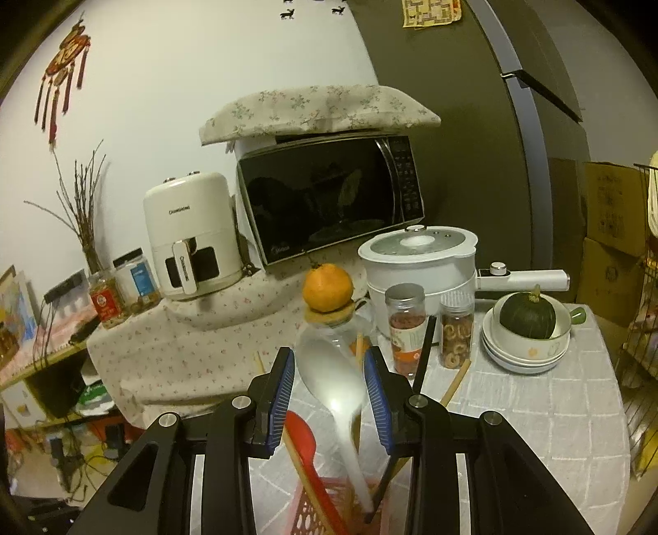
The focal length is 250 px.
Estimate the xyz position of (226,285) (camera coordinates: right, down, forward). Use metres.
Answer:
(-0.253, -0.009, 0.583)

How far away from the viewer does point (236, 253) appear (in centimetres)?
60.8

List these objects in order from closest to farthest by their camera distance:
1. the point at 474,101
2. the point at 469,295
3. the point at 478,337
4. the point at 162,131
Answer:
the point at 469,295
the point at 478,337
the point at 474,101
the point at 162,131

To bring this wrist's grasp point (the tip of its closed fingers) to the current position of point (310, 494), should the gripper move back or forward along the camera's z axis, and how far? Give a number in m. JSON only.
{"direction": "forward", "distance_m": 0.027}

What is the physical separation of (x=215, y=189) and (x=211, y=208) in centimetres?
5.2

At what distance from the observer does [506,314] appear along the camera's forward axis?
0.32 meters

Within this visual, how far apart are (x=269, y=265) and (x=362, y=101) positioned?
0.47m

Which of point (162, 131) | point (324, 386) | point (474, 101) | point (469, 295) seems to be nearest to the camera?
point (324, 386)

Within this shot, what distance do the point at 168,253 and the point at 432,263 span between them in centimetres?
55.4

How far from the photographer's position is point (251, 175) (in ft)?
1.54

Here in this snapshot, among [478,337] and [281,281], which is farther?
[281,281]

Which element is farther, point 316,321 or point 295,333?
point 295,333

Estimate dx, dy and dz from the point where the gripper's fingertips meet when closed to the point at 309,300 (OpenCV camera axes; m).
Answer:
(-0.033, -0.020, 0.255)

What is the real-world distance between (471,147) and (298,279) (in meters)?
0.63

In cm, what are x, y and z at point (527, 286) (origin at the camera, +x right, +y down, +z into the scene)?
(37.2, -0.5, 37.1)

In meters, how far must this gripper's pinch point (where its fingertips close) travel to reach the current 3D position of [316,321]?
0.26

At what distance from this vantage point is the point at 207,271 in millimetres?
544

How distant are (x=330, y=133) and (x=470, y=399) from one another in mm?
600

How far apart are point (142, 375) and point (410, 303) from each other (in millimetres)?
672

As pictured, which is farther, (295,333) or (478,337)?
(295,333)

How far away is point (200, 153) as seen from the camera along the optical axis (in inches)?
26.54

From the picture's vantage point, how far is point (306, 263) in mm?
613

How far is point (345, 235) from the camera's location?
1.934ft

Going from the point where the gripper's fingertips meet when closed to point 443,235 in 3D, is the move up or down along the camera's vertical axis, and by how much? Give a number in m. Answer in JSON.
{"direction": "up", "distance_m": 0.144}

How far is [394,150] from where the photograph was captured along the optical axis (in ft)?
1.86

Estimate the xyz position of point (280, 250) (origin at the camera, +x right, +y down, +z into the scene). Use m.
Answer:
(-0.108, -0.085, 0.542)

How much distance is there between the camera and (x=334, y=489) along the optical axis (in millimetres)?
164
